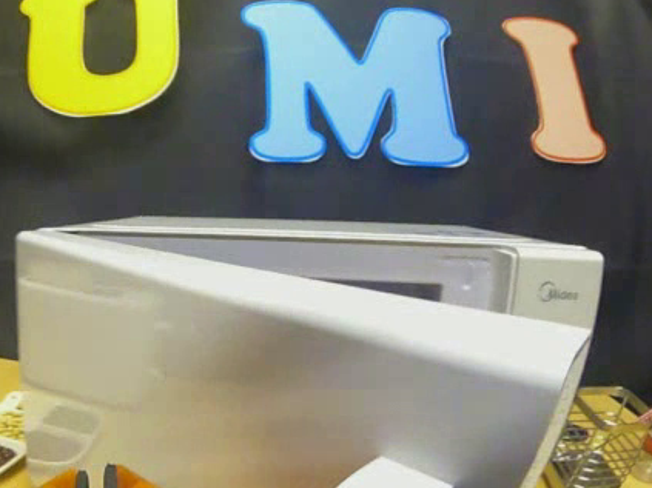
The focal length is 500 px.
How far does the camera sit from the spot at pixel (x=267, y=30)?
Answer: Around 73.7 cm
What depth would a depth sensor at the camera report for the spot at pixel (x=218, y=74)?
Answer: Around 73.1 cm
How far does the spot at pixel (x=248, y=156) lie from the point of view of this shot?
Answer: Around 73.3 cm
How far back from the lens is the spot at pixel (x=8, y=239)?
Answer: Around 70.0 cm
Distance between the spot at pixel (x=219, y=185) and the spot at pixel (x=248, y=156) please
Answer: Around 6.7 cm
Is the spot at pixel (x=219, y=185) more than 100 cm from where the picture was taken? Reply YES or NO.
Answer: NO
Tell me how far into the scene the spot at pixel (x=88, y=13) sits, measured from the camera.
Answer: Around 72.3 cm
